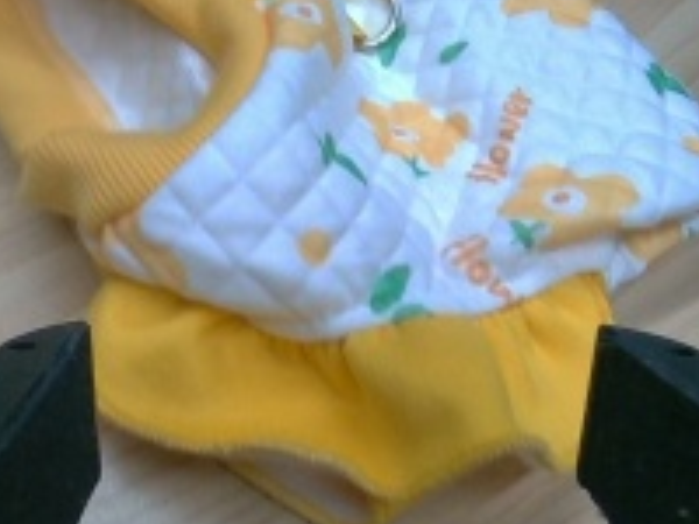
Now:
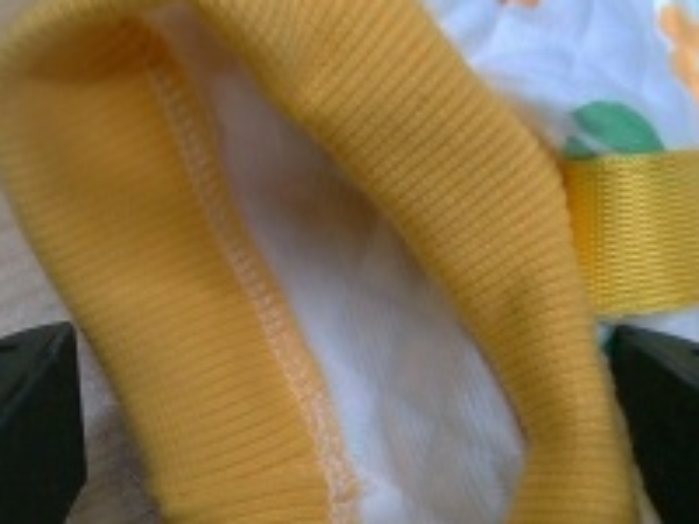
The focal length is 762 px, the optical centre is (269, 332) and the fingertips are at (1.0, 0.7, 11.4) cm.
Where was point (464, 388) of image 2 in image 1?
[179, 75]
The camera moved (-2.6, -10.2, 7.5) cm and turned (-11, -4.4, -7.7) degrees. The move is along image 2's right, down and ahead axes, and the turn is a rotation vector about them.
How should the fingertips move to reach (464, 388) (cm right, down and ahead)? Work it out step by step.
Match in image 1: (179, 75)
Lens distortion: small
Corrected for the turn = (179, 75) rotated by (11, 4.4, 7.7) degrees = (281, -106)
Parallax in y = -106 - 388 = -494 px
Pixels from centre = -106 - 332 = -438 px
Depth = (focal length * move down - pixels from centre * move ahead) / parallax = (762 * (-10.2) - (-438) * 7.5) / (-494) = (-7772.4 - (-3285)) / (-494) = -4487.4 / (-494) = 9.1 cm
Right of the camera = (x - centre x) * depth / focal length = (464 - 269) * 9.1 / 762 = 2.3 cm
Down from the camera = (y - centre y) * depth / focal length = (388 - 332) * 9.1 / 762 = 0.7 cm
From the fingertips = (right, down, depth) - fingertips = (2.3, 0.7, 9.1) - (1.0, 0.7, 11.4) = (1.3, 0.0, -2.3) cm
If I closed now, would that point be between the fingertips? yes
